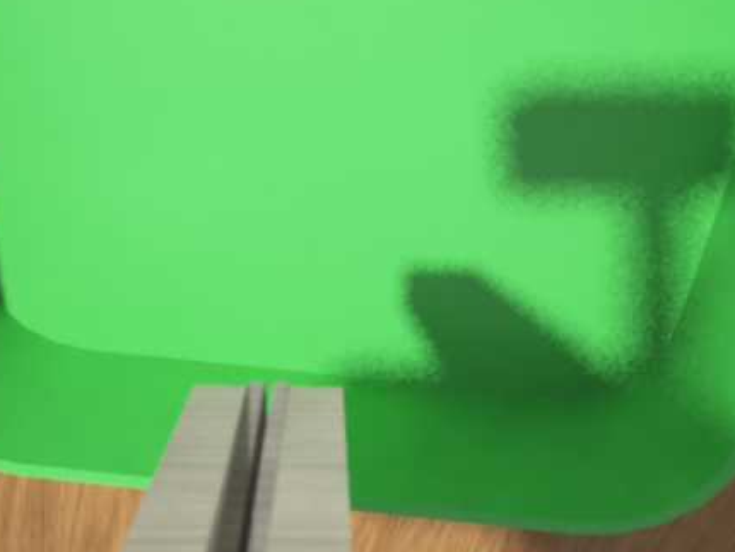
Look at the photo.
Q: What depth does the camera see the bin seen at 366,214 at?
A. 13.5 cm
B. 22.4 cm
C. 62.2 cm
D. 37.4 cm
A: B
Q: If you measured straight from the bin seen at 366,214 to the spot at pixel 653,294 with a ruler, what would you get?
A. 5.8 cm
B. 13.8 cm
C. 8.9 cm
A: C
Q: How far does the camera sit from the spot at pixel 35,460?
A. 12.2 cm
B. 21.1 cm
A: B
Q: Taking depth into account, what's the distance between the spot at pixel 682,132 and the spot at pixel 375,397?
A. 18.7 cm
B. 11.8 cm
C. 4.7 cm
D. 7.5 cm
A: B
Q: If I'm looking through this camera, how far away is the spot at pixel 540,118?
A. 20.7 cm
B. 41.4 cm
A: A
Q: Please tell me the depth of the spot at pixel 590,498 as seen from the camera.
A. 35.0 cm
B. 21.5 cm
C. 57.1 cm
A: B
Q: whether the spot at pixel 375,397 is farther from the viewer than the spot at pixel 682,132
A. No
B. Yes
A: B
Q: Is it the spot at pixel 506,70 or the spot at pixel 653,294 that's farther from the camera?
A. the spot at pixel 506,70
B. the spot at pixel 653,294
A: B
